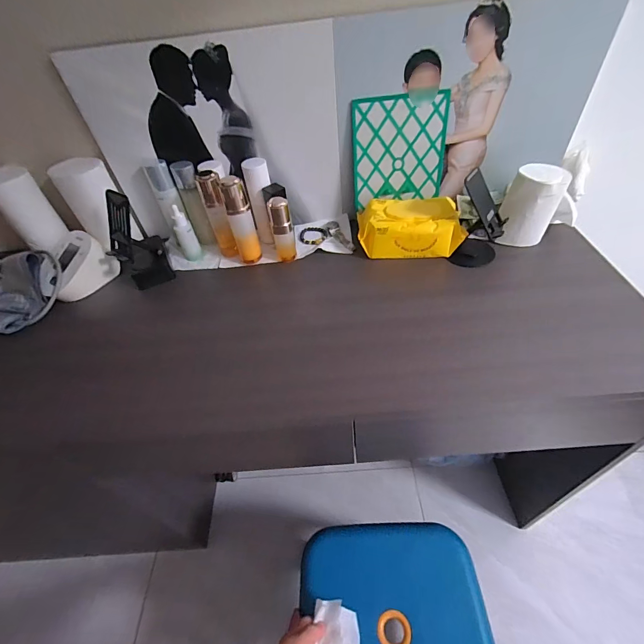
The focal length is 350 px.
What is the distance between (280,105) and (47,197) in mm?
499

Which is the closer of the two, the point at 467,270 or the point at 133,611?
the point at 467,270

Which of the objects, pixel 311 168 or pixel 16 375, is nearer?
pixel 311 168

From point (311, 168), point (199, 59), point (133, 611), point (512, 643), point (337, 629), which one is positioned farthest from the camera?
point (133, 611)

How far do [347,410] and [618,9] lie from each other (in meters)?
0.74

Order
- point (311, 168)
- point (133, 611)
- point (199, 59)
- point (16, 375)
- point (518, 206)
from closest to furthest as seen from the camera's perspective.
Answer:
point (199, 59) → point (518, 206) → point (311, 168) → point (16, 375) → point (133, 611)

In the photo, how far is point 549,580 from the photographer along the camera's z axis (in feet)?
3.05

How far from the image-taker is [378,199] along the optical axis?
68.6 cm

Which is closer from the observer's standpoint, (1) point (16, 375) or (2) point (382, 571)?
(2) point (382, 571)

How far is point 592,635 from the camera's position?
2.811 feet

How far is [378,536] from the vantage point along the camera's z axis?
1.957ft

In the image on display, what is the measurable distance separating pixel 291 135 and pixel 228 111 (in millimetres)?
117

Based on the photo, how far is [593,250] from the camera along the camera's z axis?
2.062ft

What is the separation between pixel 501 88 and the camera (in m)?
0.59

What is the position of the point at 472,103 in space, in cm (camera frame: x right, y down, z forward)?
(26.8, -38.9, 61.5)

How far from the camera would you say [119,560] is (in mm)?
1028

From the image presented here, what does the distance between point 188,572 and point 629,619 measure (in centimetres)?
117.0

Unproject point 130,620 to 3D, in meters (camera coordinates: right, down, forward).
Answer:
(-0.539, 0.842, 0.975)

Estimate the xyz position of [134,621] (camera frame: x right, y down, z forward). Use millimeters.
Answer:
(-529, 844, 973)

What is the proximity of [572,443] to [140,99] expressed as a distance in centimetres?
90.1

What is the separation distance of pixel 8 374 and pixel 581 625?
1.49 meters

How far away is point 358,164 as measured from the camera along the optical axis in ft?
2.18

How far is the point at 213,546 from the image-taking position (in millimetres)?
1045
